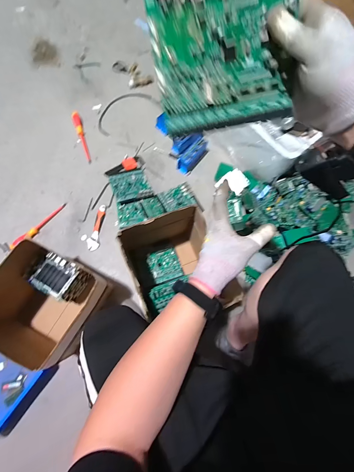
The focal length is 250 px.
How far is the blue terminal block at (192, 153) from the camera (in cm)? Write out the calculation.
Edges: (178, 169), (206, 143)
True size across the line of sight: about 17.1 cm
Size in pixels = sqrt((206 - 178)^2 + (169 - 143)^2) = 38 px
Depth = focal length * true size / size in pixels = 250 * 17.1 / 38 = 112.5 cm
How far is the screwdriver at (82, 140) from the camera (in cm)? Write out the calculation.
Edges: (74, 111), (89, 163)
True size across the line of sight: about 23.4 cm
Size in pixels = sqrt((89 - 74)^2 + (163 - 111)^2) = 54 px
Depth = focal length * true size / size in pixels = 250 * 23.4 / 54 = 108.3 cm
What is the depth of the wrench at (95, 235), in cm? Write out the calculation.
Edges: (100, 206), (91, 251)
True size across the line of sight: about 18.7 cm
Size in pixels = sqrt((100 - 91)^2 + (251 - 206)^2) = 46 px
Depth = focal length * true size / size in pixels = 250 * 18.7 / 46 = 101.6 cm
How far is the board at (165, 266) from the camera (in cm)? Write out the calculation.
Edges: (159, 251), (169, 280)
True size across the line of sight: about 12.2 cm
Size in pixels = sqrt((169 - 159)^2 + (280 - 251)^2) = 31 px
Depth = focal length * true size / size in pixels = 250 * 12.2 / 31 = 98.4 cm
